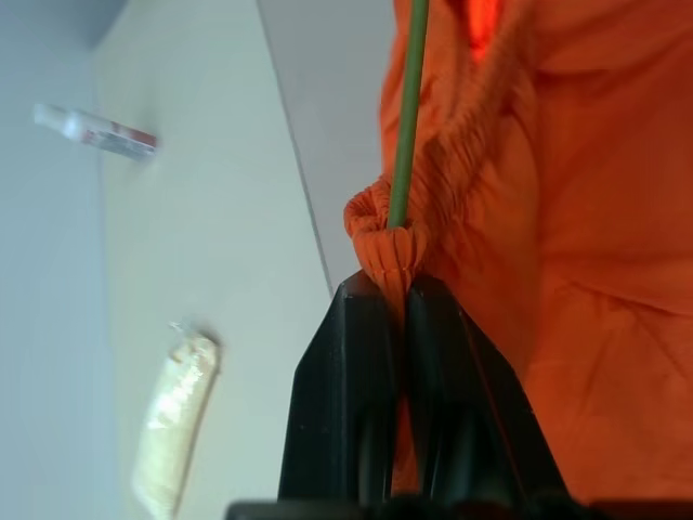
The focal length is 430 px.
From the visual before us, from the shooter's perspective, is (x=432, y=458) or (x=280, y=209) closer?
(x=432, y=458)

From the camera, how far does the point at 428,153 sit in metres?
0.101

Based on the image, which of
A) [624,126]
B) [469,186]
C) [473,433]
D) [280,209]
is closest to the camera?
[473,433]

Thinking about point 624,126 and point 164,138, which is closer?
point 624,126

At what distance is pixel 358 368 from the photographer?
6.4 cm

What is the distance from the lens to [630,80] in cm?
21.9

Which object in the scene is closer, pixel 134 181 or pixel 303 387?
pixel 303 387

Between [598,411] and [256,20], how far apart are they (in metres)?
0.462

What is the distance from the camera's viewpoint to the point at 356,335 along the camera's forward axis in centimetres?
6.9

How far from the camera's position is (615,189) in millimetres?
213

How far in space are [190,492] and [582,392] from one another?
38.2 cm

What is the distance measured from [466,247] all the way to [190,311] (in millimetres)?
401

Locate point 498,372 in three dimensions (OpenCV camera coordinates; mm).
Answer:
(24, 18, 67)

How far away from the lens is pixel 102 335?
0.557 m

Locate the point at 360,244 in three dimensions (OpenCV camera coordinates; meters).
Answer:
(0.003, -0.003, 0.082)

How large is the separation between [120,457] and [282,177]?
0.400 metres

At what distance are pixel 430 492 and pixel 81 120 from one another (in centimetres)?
56.4

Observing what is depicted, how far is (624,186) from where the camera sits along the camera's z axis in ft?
0.695

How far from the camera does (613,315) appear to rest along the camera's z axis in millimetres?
206

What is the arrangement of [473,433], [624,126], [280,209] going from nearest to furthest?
[473,433]
[624,126]
[280,209]

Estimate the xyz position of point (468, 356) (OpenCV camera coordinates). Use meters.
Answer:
(0.019, 0.015, 0.067)

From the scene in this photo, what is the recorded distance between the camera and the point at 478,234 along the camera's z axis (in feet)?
0.403
